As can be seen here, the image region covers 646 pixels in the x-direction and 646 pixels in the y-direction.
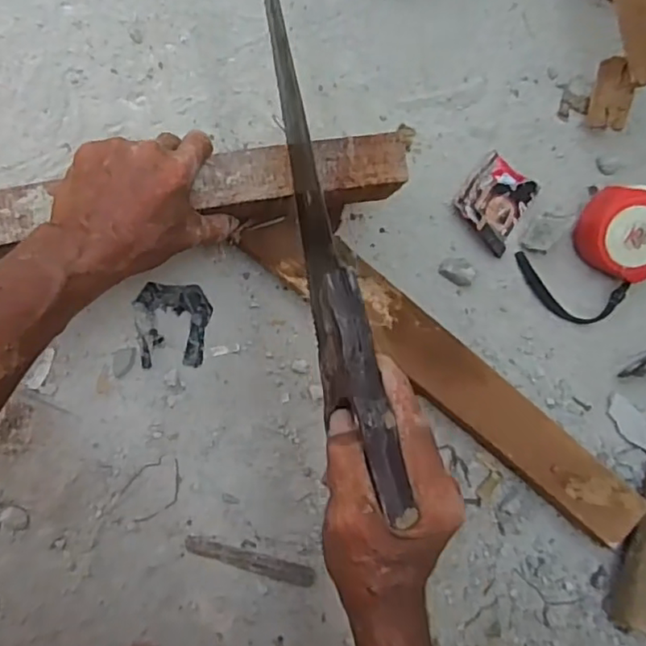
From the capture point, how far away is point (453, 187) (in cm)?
54.9

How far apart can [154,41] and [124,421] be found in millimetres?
328

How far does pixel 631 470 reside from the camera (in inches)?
22.51

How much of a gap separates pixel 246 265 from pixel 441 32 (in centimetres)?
29.6

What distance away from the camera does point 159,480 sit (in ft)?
1.561

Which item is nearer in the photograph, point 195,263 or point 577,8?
point 195,263

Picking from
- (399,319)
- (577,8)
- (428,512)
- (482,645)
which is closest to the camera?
(428,512)

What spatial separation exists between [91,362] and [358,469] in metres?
0.254

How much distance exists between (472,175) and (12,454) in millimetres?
457

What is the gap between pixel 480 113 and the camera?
558 millimetres

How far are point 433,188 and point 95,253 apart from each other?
0.328 m

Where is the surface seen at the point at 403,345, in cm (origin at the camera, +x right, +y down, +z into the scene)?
(6.3, 1.6, 48.6)

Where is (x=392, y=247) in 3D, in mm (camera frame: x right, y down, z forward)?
(60, -70, 532)

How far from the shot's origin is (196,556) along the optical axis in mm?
482

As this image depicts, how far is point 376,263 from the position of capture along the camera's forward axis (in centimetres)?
52.9

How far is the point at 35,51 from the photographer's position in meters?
0.462

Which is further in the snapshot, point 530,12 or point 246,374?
point 530,12

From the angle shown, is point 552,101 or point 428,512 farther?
point 552,101

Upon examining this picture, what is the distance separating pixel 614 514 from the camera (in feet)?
1.731

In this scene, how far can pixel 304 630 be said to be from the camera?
0.500m

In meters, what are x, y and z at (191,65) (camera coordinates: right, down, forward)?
(-0.118, -0.230, 0.497)

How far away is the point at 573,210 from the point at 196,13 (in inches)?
15.67

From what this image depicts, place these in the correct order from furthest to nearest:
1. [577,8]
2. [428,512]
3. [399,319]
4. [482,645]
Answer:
[577,8] > [482,645] > [399,319] > [428,512]
